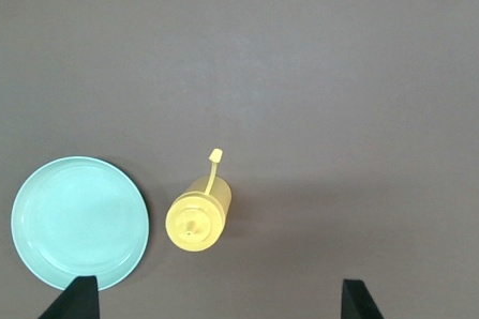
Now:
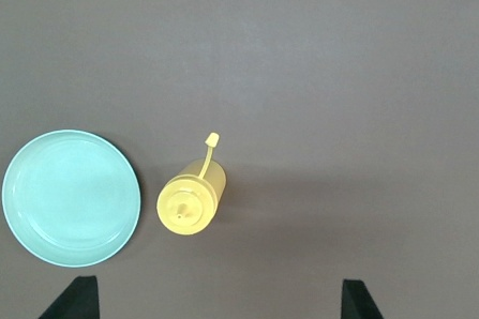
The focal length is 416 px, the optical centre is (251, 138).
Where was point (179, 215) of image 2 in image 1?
[188, 232]
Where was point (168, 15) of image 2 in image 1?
[163, 37]
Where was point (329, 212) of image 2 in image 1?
[336, 218]
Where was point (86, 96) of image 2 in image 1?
[88, 123]
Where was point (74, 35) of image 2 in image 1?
[73, 64]
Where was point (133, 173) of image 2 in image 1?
[139, 195]
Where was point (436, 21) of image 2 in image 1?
[425, 24]
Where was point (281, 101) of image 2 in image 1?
[279, 112]
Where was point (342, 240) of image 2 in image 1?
[351, 245]
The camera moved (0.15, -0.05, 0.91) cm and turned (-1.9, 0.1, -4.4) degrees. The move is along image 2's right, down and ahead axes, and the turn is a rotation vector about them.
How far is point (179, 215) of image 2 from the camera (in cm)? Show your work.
Same point in image 1: (188, 232)
Lens distortion: small
Without the rotation = (188, 232) rotated by (1.9, -0.1, 4.4) degrees = (181, 213)
Parallax in x = 181 - 179 = 2 px, too small to triangulate
Depth ≈ 43.3 cm
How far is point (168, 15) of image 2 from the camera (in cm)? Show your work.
Same point in image 1: (163, 37)
Lens distortion: small
Without the rotation = (163, 37) rotated by (1.9, -0.1, 4.4) degrees = (170, 16)
Parallax in x = 170 - 168 = 2 px, too small to triangulate
Depth ≈ 58.6 cm
